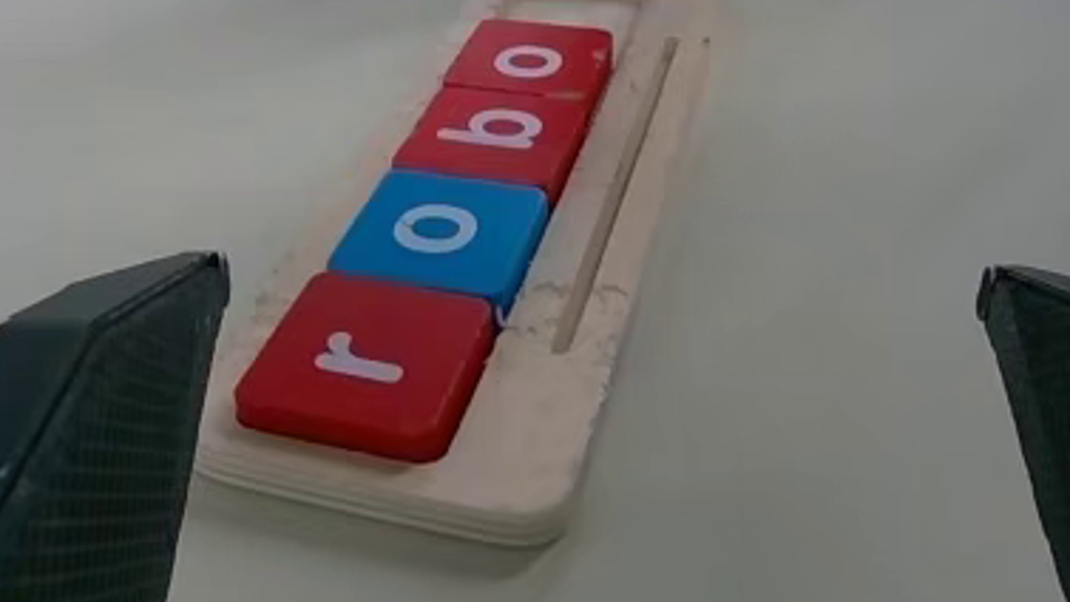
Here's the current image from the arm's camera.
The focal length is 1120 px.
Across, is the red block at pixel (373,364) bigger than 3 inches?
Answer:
No
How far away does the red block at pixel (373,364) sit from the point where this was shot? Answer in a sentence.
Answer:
The estimated depth of the red block at pixel (373,364) from the camera is 7.1 inches.
